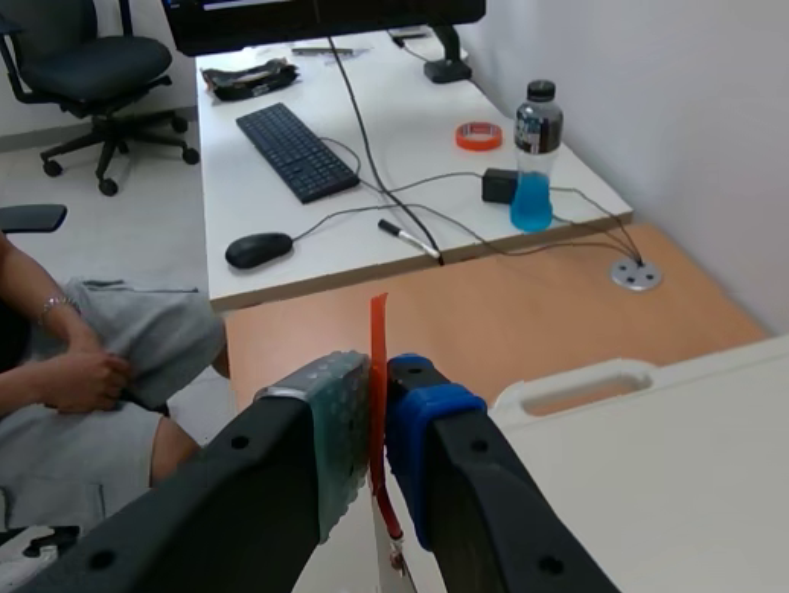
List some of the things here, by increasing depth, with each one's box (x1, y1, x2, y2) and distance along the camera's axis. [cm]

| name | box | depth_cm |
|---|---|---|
| blue liquid bottle | [510, 81, 564, 233] | 82.4 |
| black computer mouse | [225, 233, 292, 270] | 89.8 |
| black power adapter | [483, 169, 518, 204] | 97.9 |
| black keyboard | [236, 104, 359, 204] | 111.1 |
| red tape roll | [455, 122, 503, 152] | 115.3 |

